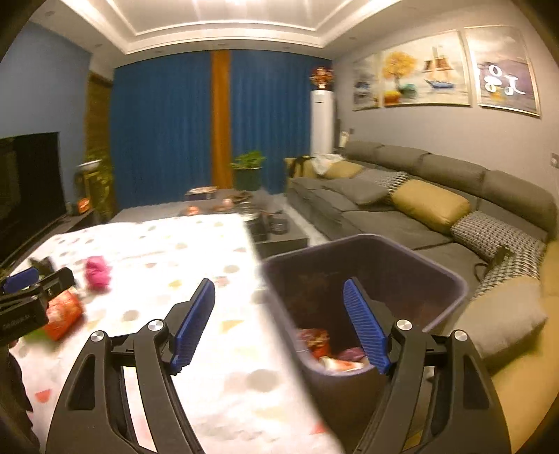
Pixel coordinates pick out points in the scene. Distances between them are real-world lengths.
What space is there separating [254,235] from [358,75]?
282.3 cm

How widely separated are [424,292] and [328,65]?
3.950 m

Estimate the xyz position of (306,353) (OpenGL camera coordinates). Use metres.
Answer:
(0.024, -0.105, -0.159)

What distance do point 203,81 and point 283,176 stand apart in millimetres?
2020

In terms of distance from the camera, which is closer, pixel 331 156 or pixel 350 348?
pixel 350 348

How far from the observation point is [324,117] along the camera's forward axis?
290.0cm

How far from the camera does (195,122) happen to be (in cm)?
275.5

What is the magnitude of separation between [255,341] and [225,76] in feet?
11.392

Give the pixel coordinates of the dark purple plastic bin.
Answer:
(436,265)

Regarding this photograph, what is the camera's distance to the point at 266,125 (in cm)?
305.7

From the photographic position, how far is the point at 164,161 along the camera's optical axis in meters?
2.827

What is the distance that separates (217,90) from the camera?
2.660 metres

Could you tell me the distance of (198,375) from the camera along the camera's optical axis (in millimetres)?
183

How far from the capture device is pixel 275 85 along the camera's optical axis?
284.1 centimetres

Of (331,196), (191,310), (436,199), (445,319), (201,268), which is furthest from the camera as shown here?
(331,196)

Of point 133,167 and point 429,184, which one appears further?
point 133,167

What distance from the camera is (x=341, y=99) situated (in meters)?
2.859

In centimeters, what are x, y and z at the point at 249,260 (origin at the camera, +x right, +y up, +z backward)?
(-5.4, -6.1, -41.3)
